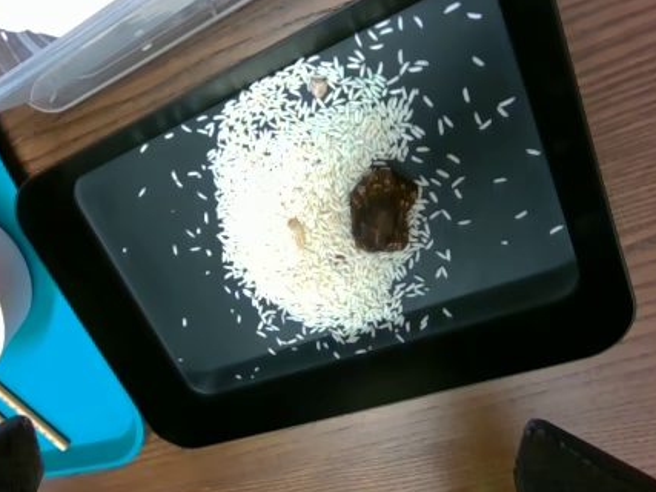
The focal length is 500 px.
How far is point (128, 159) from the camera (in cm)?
28.3
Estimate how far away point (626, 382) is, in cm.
27.6
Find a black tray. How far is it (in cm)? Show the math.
Location: (533, 295)
Opposite edges: (61, 285), (589, 145)
Size in the image = √((589 - 61)² + (285 - 145)²) = 546 px
True size ≈ 27.6 cm
Depth = focal length · true size / size in the image = 500 · 27.6 / 546 = 25.3 cm
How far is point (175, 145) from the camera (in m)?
0.27
